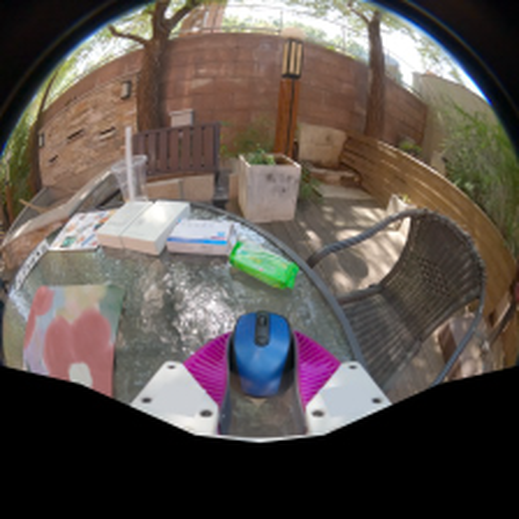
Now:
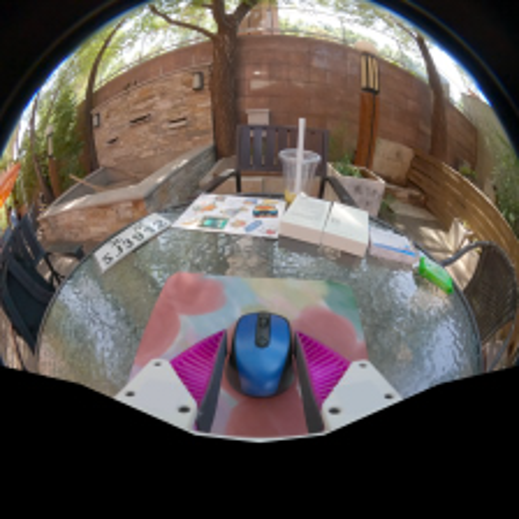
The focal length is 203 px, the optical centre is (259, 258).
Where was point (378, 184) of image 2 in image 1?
[294, 169]
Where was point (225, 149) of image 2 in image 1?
hidden
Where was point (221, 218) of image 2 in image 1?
[73, 237]
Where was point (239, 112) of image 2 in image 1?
[163, 115]
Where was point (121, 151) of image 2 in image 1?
[59, 169]
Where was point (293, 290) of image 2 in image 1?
[84, 295]
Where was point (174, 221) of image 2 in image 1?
[51, 244]
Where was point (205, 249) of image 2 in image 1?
[55, 266]
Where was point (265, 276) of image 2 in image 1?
[74, 284]
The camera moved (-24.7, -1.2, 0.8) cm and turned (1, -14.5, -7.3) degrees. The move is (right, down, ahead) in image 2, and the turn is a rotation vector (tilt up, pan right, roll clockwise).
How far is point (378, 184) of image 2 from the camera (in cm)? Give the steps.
In image 1: (294, 169)
Lens distortion: too large to triangulate
Depth ~ 132.0 cm
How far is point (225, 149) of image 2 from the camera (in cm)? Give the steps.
In image 1: hidden, so can't triangulate
Depth ~ 258.8 cm
